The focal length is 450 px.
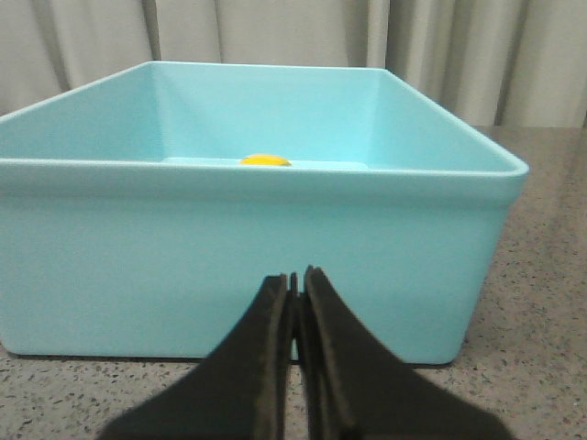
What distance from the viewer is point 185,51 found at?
0.632 m

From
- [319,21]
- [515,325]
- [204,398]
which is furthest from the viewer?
[319,21]

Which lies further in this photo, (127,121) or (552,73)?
(552,73)

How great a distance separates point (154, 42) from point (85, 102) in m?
0.376

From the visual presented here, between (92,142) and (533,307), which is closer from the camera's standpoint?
(533,307)

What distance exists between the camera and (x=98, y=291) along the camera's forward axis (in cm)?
19.5

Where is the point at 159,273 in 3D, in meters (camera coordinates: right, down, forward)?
(-0.057, 0.031, 0.190)

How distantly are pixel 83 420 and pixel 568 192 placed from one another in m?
0.443

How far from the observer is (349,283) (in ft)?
0.631

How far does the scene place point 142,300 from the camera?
0.645ft

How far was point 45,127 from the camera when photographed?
0.259 meters

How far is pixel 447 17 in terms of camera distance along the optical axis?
0.653 meters

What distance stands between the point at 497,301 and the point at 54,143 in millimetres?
278

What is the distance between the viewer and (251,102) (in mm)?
466

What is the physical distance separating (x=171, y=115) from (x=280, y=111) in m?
0.114

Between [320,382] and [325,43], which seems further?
[325,43]

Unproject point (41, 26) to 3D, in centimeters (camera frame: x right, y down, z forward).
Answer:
(-35.3, -24.3, 63.4)

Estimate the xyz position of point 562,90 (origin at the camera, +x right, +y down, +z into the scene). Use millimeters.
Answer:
(393, -160, 664)

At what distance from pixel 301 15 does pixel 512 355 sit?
0.529 m

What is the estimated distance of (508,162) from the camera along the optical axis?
186 mm

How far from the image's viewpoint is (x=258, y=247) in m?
0.184

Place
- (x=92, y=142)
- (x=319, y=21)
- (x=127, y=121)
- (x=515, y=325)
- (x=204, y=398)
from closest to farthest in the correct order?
(x=204, y=398), (x=515, y=325), (x=92, y=142), (x=127, y=121), (x=319, y=21)

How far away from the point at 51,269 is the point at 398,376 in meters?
0.167
